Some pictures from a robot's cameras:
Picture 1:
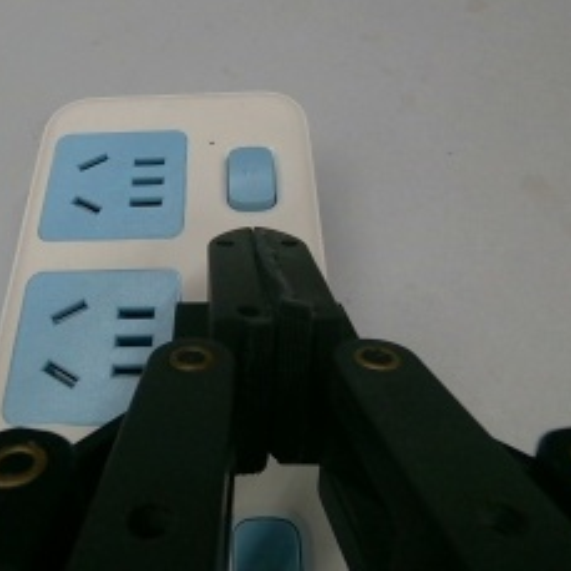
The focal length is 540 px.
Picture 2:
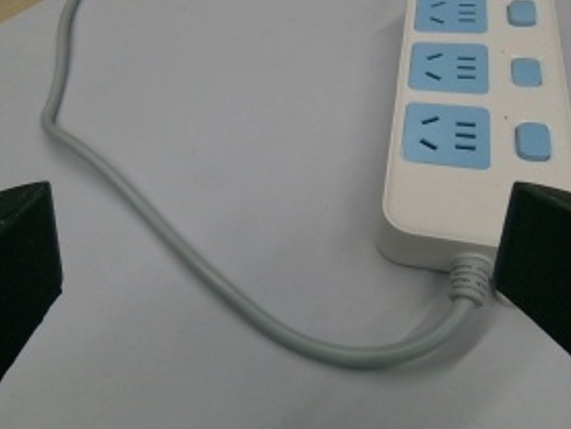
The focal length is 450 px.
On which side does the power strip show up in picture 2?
Right
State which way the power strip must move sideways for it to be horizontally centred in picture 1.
Right
